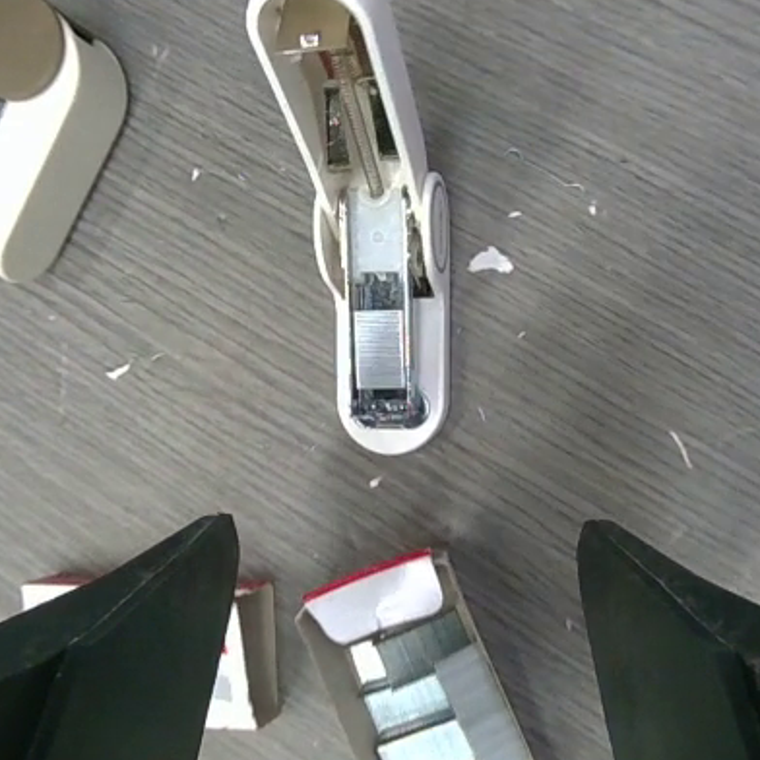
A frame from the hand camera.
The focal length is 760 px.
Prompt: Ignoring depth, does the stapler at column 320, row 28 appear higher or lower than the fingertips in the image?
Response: higher

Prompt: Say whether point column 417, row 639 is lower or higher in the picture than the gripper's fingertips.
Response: lower

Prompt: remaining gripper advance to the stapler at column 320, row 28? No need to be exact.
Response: ~0.05 meters

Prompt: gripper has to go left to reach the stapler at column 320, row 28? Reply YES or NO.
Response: YES

